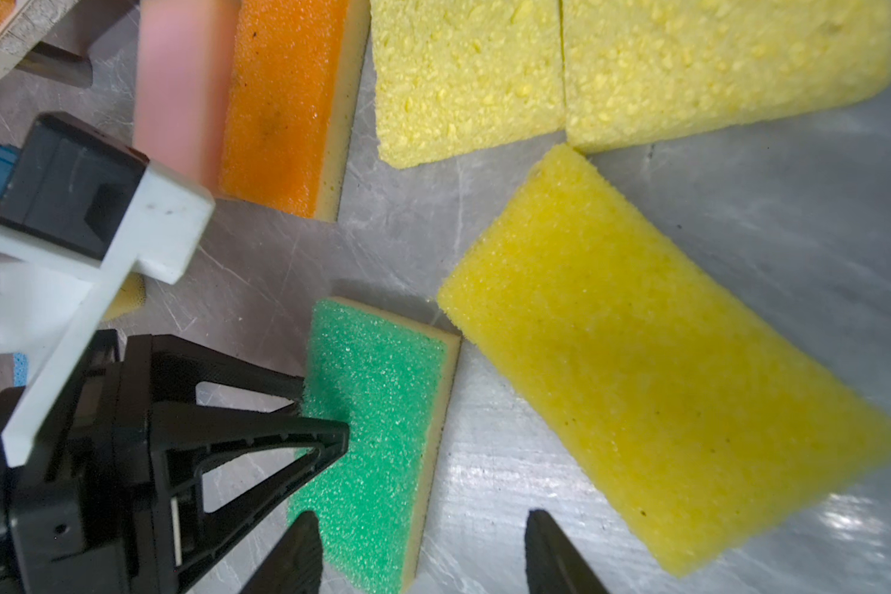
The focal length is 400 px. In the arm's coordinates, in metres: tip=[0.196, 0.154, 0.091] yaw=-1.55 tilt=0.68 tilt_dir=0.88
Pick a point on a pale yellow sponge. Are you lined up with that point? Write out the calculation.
Pale yellow sponge: at (704, 423)
Going straight down, the gripper lands at: (521, 425)
Error right in the picture ≈ 0.059 m
Error up in the picture ≈ 0.017 m
Picture right, in the arm's axes = (cos(yaw), sin(yaw)) = (cos(-1.55), sin(-1.55)) = (0.021, -1.000)
Picture up, in the arm's axes = (-sin(yaw), cos(yaw)) = (1.000, 0.021)
Move = error right × picture right + error up × picture up = 0.059 × (0.021, -1.000) + 0.017 × (1.000, 0.021) = (0.018, -0.059) m
Goal = tip + move = (0.196, 0.154) + (0.018, -0.059) = (0.214, 0.095) m
Distance to move = √(0.018² + (-0.059)²) = 0.062 m
Lined up (within 0.02 m)? 0.062 ≥ 0.02, so no
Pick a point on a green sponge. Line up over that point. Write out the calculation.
Green sponge: at (382, 361)
Going straight down, the gripper lands at: (521, 425)
Error right in the picture ≈ -0.054 m
Error up in the picture ≈ 0.023 m
Picture right, in the arm's axes = (cos(yaw), sin(yaw)) = (cos(-1.55), sin(-1.55)) = (0.021, -1.000)
Picture up, in the arm's axes = (-sin(yaw), cos(yaw)) = (1.000, 0.021)
Move = error right × picture right + error up × picture up = -0.054 × (0.021, -1.000) + 0.023 × (1.000, 0.021) = (0.022, 0.054) m
Goal = tip + move = (0.196, 0.154) + (0.022, 0.054) = (0.218, 0.208) m
Distance to move = √(0.022² + 0.054²) = 0.058 m
Lined up before the move (within 0.02 m)? 0.058 ≥ 0.02, so no
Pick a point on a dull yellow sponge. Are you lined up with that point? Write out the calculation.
Dull yellow sponge: at (465, 15)
Going straight down, the gripper lands at: (521, 425)
Error right in the picture ≈ -0.016 m
Error up in the picture ≈ 0.146 m
Picture right, in the arm's axes = (cos(yaw), sin(yaw)) = (cos(-1.55), sin(-1.55)) = (0.021, -1.000)
Picture up, in the arm's axes = (-sin(yaw), cos(yaw)) = (1.000, 0.021)
Move = error right × picture right + error up × picture up = -0.016 × (0.021, -1.000) + 0.146 × (1.000, 0.021) = (0.146, 0.019) m
Goal = tip + move = (0.196, 0.154) + (0.146, 0.019) = (0.342, 0.173) m
Distance to move = √(0.146² + 0.019²) = 0.147 m
Lined up (within 0.02 m)? 0.147 ≥ 0.02, so no
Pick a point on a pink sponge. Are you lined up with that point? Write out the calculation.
Pink sponge: at (187, 15)
Going straight down, the gripper lands at: (521, 425)
Error right in the picture ≈ -0.165 m
Error up in the picture ≈ 0.184 m
Picture right, in the arm's axes = (cos(yaw), sin(yaw)) = (cos(-1.55), sin(-1.55)) = (0.021, -1.000)
Picture up, in the arm's axes = (-sin(yaw), cos(yaw)) = (1.000, 0.021)
Move = error right × picture right + error up × picture up = -0.165 × (0.021, -1.000) + 0.184 × (1.000, 0.021) = (0.181, 0.169) m
Goal = tip + move = (0.196, 0.154) + (0.181, 0.169) = (0.377, 0.323) m
Distance to move = √(0.181² + 0.169²) = 0.248 m
Lined up (within 0.02 m)? 0.248 ≥ 0.02, so no
